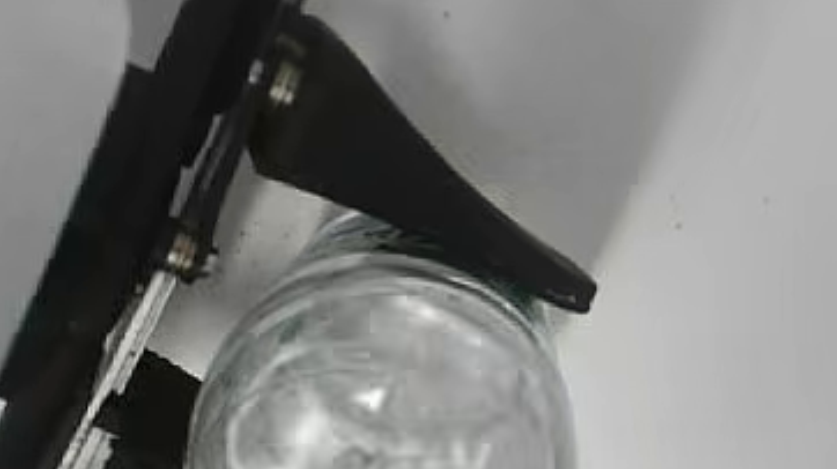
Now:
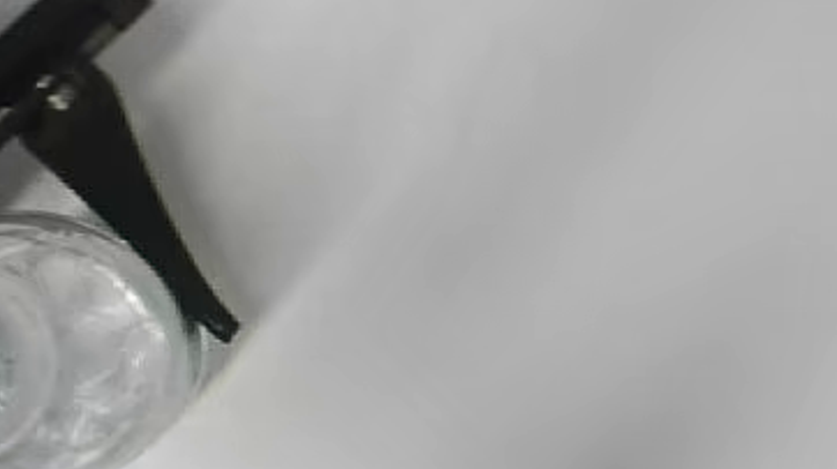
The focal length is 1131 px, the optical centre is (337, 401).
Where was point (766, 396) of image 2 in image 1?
out of view
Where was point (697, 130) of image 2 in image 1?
out of view
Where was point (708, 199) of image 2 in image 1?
out of view
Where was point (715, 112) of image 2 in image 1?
out of view
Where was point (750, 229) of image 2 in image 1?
out of view
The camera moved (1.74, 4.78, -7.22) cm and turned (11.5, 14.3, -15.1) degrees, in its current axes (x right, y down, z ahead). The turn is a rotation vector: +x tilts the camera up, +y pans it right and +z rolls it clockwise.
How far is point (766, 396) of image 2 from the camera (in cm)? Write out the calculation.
In image 1: out of view, so can't triangulate
Depth ≈ 34.3 cm
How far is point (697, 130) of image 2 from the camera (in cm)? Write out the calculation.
In image 1: out of view, so can't triangulate
Depth ≈ 33.3 cm
